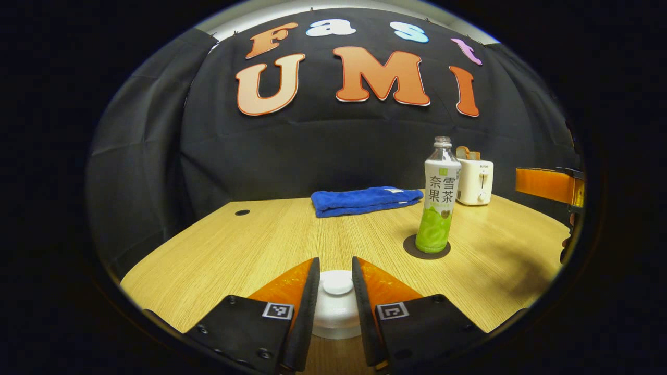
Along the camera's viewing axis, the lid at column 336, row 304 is 0.09 m out.
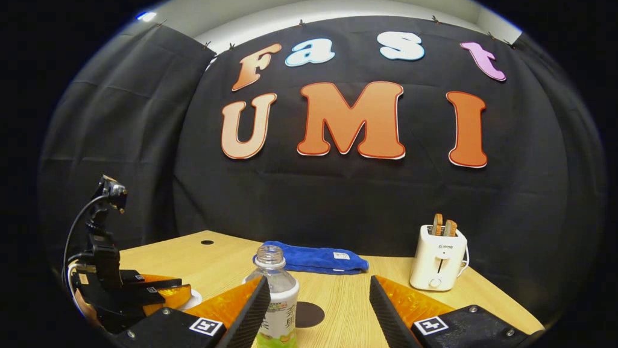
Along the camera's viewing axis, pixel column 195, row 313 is 0.05 m out.
